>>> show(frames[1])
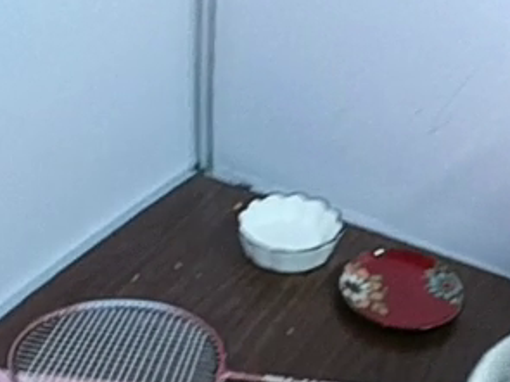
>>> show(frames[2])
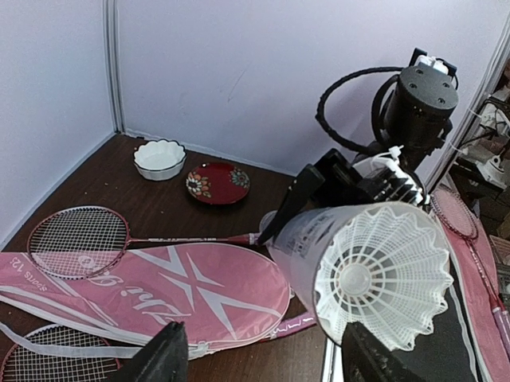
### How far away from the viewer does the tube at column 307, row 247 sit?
approximately 113 mm

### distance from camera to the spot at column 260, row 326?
approximately 381 mm

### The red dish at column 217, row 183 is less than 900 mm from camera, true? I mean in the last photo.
yep

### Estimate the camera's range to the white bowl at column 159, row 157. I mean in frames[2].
approximately 669 mm

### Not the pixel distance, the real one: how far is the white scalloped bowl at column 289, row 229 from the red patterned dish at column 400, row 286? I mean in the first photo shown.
approximately 175 mm

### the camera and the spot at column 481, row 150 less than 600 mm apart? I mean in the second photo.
nope

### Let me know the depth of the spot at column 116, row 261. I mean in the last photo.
approximately 445 mm

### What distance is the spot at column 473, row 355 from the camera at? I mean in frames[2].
approximately 384 mm

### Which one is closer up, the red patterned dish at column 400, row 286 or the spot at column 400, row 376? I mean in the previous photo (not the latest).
the spot at column 400, row 376

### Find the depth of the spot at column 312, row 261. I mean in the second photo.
approximately 100 mm

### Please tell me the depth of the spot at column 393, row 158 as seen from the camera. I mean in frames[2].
approximately 178 mm

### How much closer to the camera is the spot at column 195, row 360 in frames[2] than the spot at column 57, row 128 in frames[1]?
371 mm

